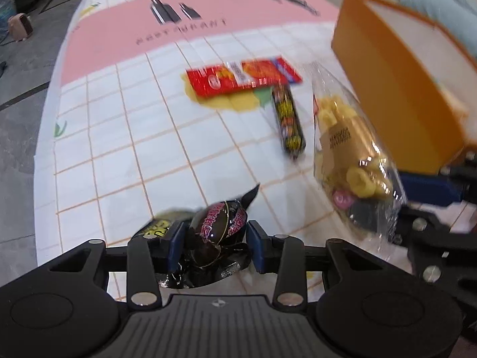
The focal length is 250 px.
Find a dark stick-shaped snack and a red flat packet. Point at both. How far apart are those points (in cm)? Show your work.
Dark stick-shaped snack: at (288, 119), depth ≈ 24.0 cm
Red flat packet: at (243, 76), depth ≈ 29.0 cm
Gap across the image ≈ 7.5 cm
Depth gap = 29.0 − 24.0 = 5.0 cm
Total distance = √(gap across the image² + depth gap²) = √(7.5² + 5.0²) = 9.0 cm
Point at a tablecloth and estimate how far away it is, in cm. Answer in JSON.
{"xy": [136, 131], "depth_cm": 26.2}
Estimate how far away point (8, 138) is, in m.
0.79
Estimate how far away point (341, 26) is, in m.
0.30
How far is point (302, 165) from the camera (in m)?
0.24
